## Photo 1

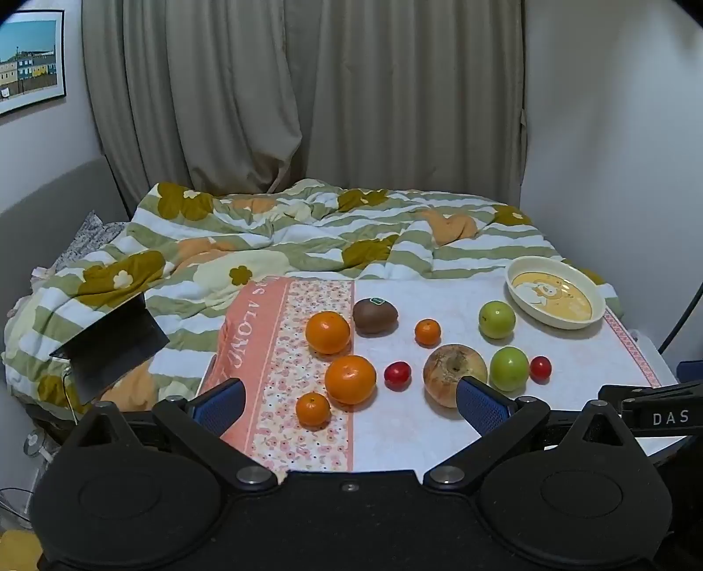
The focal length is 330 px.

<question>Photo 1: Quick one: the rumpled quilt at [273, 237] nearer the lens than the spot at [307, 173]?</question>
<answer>Yes.</answer>
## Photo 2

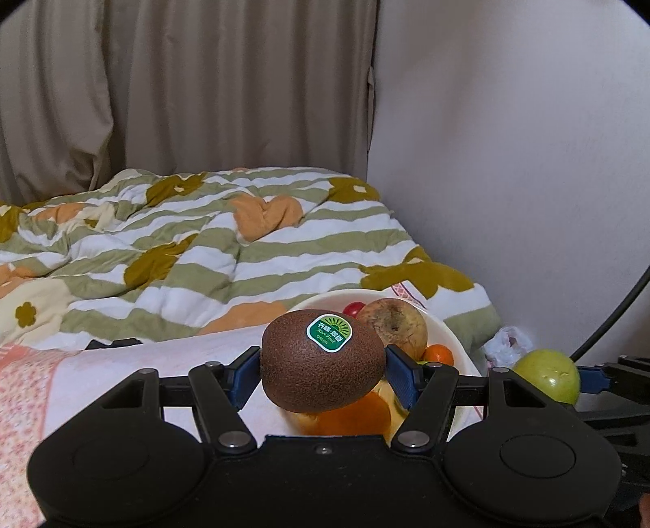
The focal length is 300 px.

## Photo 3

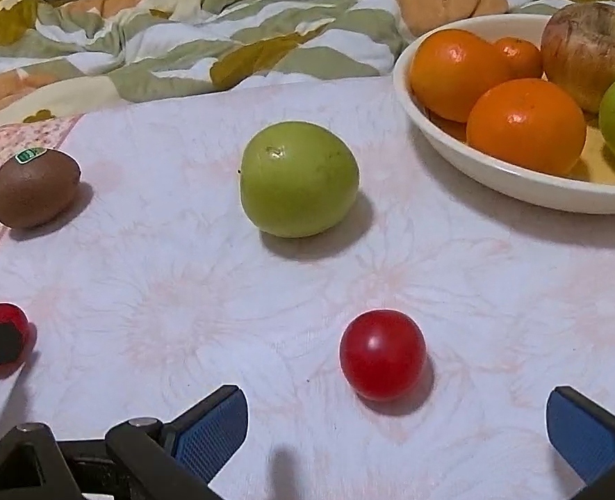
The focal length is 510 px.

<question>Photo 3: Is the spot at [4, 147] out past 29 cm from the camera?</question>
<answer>Yes.</answer>
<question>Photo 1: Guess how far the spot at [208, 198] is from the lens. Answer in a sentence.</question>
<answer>The range from the camera to the spot at [208, 198] is 111.3 cm.</answer>
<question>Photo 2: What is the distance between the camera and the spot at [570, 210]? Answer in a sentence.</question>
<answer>The picture puts the spot at [570, 210] at a depth of 48.4 cm.</answer>
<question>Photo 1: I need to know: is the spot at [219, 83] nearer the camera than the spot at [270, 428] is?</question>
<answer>No.</answer>
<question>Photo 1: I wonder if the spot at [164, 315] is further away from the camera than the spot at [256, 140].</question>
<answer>No.</answer>
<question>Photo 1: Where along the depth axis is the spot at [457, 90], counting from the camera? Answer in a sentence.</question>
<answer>From where the picture was taken, the spot at [457, 90] is about 124.4 cm away.</answer>
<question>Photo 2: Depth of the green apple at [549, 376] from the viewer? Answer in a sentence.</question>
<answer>The camera sees the green apple at [549, 376] at a depth of 13.7 cm.</answer>
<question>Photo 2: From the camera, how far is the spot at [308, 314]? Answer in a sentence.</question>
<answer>The z-distance from the camera to the spot at [308, 314] is 14.4 cm.</answer>
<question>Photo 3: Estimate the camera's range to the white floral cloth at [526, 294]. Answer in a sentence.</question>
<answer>Looking through the camera, the white floral cloth at [526, 294] is about 20.4 cm away.</answer>
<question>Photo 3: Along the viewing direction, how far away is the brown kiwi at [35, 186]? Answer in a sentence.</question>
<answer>The camera sees the brown kiwi at [35, 186] at a depth of 27.8 cm.</answer>
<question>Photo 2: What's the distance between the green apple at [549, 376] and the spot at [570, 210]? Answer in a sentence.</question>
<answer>Between the green apple at [549, 376] and the spot at [570, 210], the distance is 57.0 cm.</answer>
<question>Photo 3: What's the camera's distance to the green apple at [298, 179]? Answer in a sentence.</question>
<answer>By my estimate, the green apple at [298, 179] is 22.1 cm from the camera.</answer>
